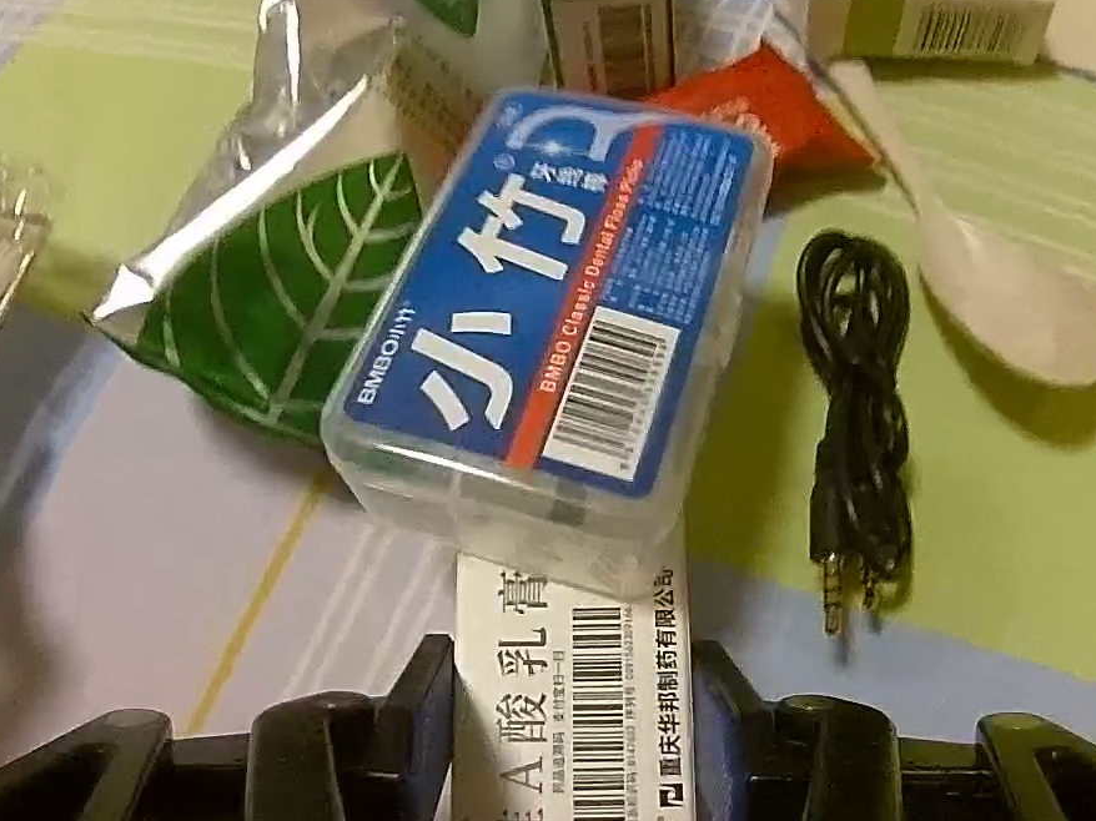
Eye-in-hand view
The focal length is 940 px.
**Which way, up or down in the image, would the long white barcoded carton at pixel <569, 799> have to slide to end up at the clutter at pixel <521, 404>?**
up

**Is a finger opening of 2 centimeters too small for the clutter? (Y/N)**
Y.

